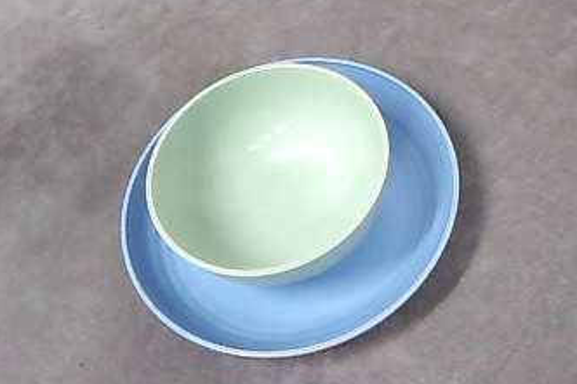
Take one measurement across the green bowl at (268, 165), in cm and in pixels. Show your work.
Real size ≈ 13.2 cm
Opposite edges: (150, 162), (382, 180)
Size in pixels = sqrt((382 - 150)^2 + (180 - 162)^2) = 233 px
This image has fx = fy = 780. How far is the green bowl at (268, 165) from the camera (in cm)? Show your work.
Depth = focal length * real size / size in pixels = 780 * 13.2 / 233 = 44.2 cm
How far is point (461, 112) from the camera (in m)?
0.480
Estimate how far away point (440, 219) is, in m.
0.434
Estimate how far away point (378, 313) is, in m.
0.418
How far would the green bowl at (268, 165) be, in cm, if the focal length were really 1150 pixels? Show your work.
Depth = focal length * real size / size in pixels = 1150 * 13.2 / 233 = 65.2 cm
